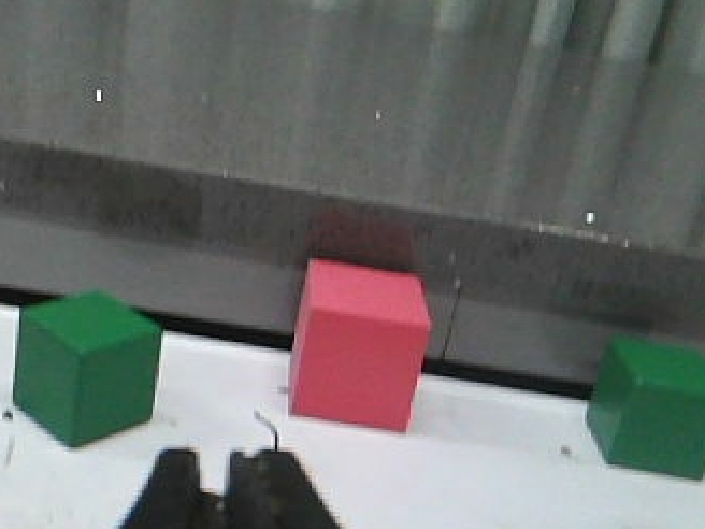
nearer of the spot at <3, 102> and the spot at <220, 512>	The spot at <220, 512>.
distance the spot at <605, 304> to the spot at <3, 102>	13.9 inches.
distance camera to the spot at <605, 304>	23.1 inches.
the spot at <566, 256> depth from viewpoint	22.6 inches.
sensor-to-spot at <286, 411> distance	20.8 inches.
